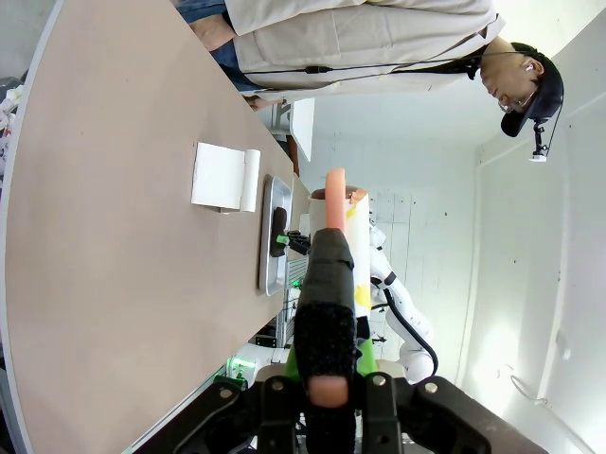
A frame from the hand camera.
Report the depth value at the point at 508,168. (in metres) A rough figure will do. 2.86 metres
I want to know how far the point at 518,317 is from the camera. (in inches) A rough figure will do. 100 inches
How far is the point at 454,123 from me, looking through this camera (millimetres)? 3052 millimetres
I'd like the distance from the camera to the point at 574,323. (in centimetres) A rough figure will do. 175 centimetres
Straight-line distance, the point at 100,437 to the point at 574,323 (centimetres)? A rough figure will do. 256 centimetres
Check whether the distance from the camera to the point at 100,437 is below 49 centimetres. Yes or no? Yes
